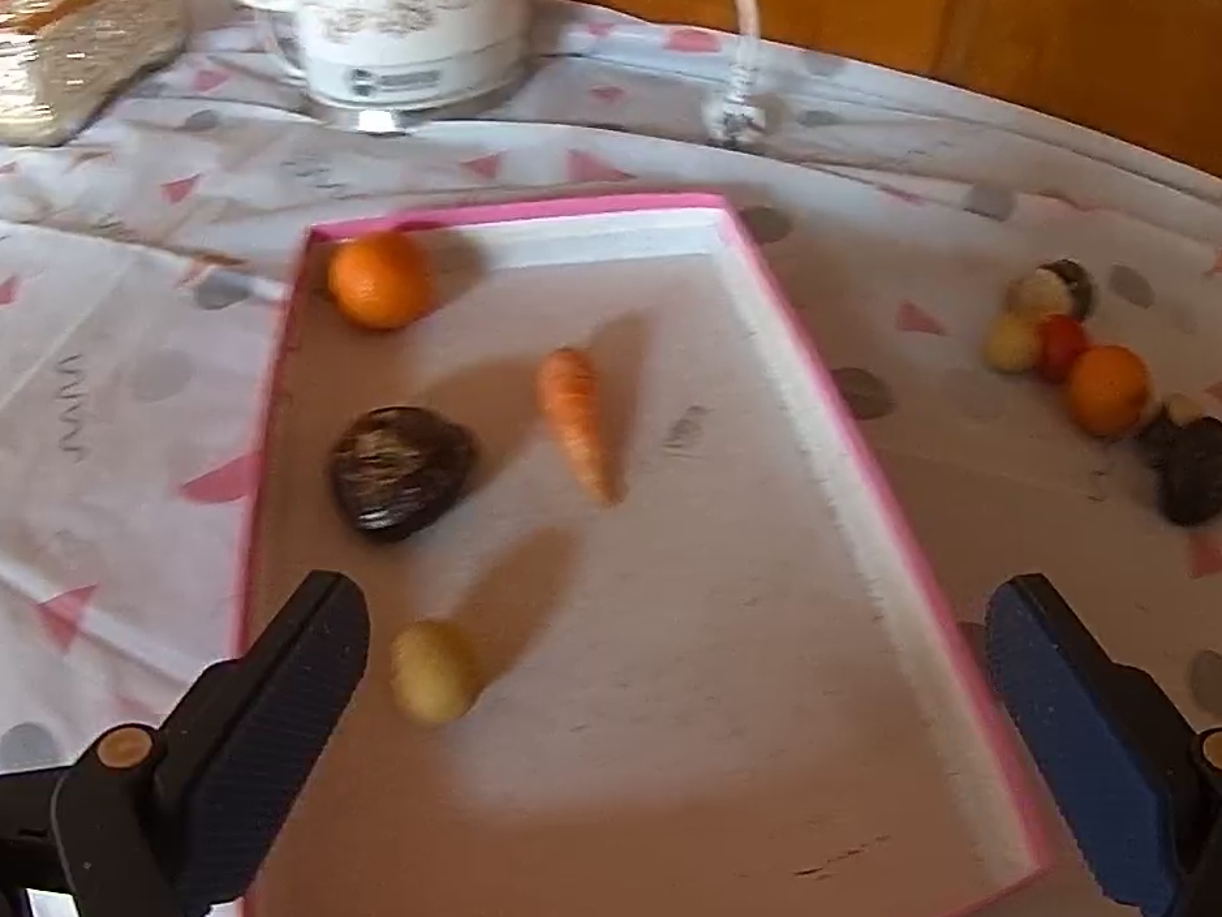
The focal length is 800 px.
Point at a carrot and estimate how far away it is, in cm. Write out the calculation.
Position in the image: (568, 397)
Endpoints: (561, 349), (584, 487)
Span in pixels = √((584 − 561)² + (487 − 349)²) = 140 px
True span ≈ 4.9 cm
Depth = focal length × true span / span in pixels = 800 × 4.9 / 140 = 28.0 cm
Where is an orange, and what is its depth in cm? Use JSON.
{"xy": [381, 280], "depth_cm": 29.1}
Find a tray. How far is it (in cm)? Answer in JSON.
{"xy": [735, 756], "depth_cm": 19.6}
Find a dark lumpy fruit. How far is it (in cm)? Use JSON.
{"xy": [403, 463], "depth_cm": 23.0}
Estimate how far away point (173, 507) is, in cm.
23.6
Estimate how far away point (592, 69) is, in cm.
52.1
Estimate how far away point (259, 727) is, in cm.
7.4
